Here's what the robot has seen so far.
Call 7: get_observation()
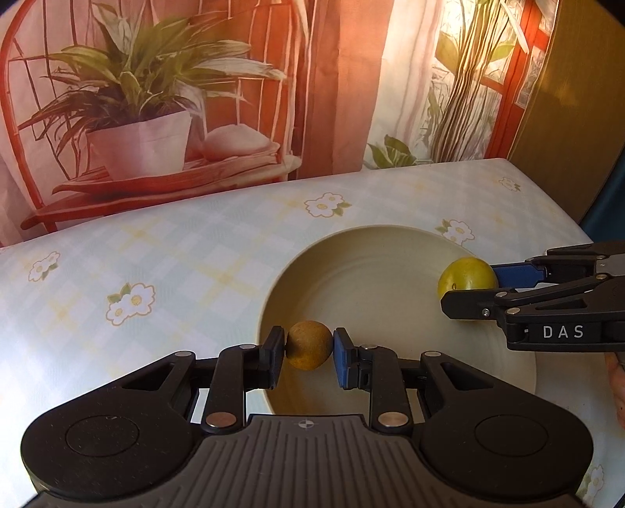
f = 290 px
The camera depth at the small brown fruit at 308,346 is 13.8 centimetres.
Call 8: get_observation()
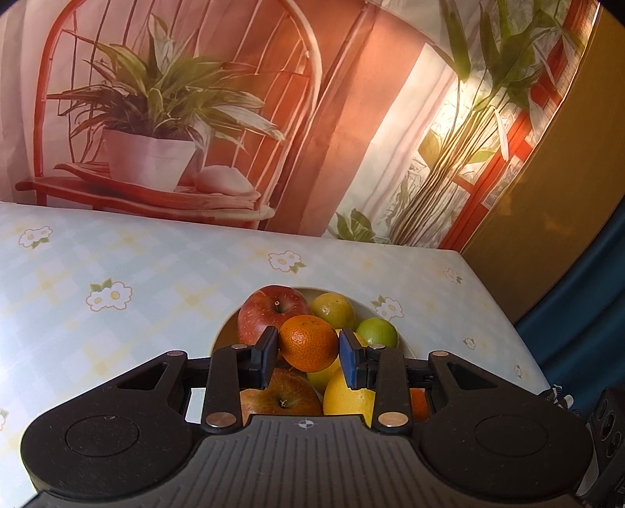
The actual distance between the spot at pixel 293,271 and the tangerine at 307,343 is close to 20.5 centimetres.
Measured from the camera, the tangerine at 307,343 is 13.7 centimetres away.
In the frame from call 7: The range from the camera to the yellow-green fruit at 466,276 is 17.3 centimetres.
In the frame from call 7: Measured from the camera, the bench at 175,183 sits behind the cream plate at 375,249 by 13.9 centimetres.
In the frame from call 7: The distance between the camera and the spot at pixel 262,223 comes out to 26.7 centimetres.
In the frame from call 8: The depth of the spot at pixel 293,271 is 33.9 centimetres.
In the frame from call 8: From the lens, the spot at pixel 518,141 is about 46.8 centimetres away.
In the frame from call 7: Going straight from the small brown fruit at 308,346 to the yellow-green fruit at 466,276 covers 11.5 centimetres.
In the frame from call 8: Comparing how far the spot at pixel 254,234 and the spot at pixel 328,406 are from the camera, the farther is the spot at pixel 254,234.
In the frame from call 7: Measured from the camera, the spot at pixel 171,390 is 6.8 centimetres away.
